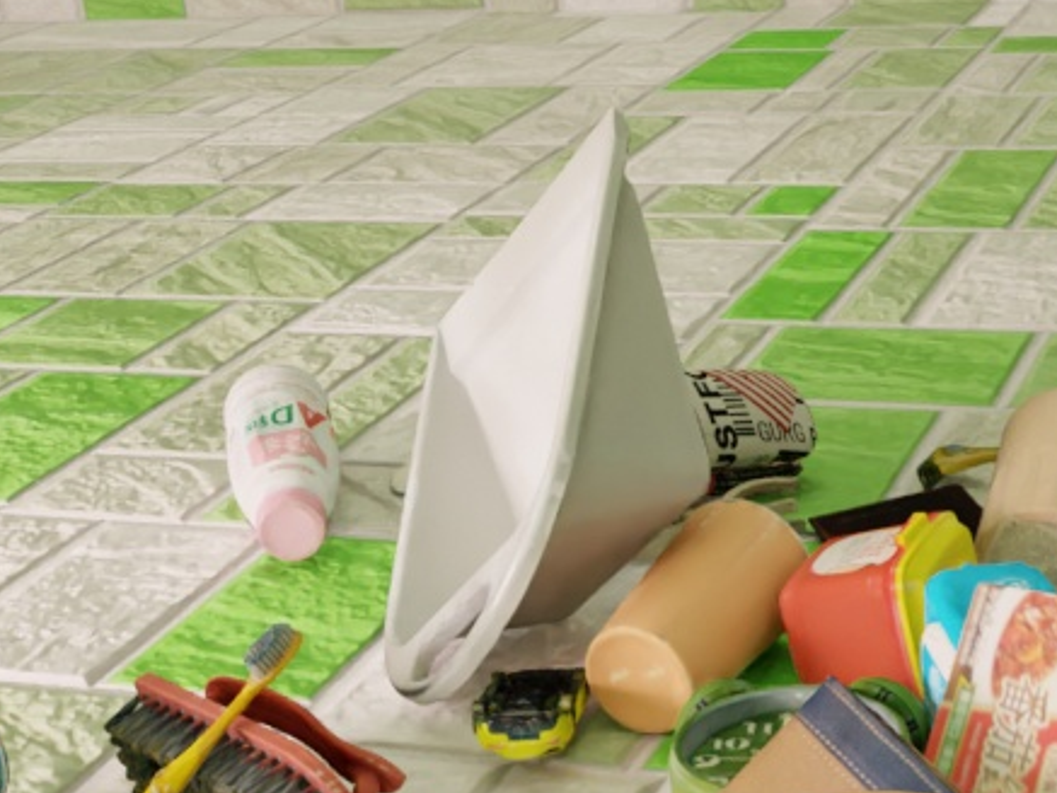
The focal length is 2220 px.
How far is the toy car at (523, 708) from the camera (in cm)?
105.8
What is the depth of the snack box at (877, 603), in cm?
108.8
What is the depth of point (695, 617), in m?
1.056
